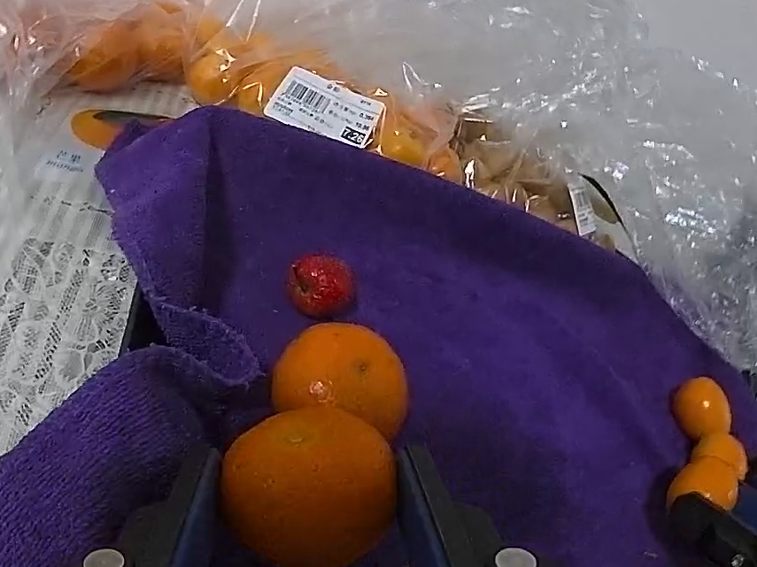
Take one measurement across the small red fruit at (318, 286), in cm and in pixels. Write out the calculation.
Actual size: about 2.4 cm
Edges: (287, 286), (354, 286)
Apparent size = 354 - 287 = 67 px
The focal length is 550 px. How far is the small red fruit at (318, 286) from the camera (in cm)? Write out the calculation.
Distance from the camera = focal length * actual size / apparent size = 550 * 2.4 / 67 = 19.7 cm
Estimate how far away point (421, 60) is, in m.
0.308
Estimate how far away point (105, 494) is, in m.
0.099
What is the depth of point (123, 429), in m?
0.111
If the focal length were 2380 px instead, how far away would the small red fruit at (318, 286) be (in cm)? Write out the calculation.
Distance from the camera = focal length * actual size / apparent size = 2380 * 2.4 / 67 = 85.3 cm
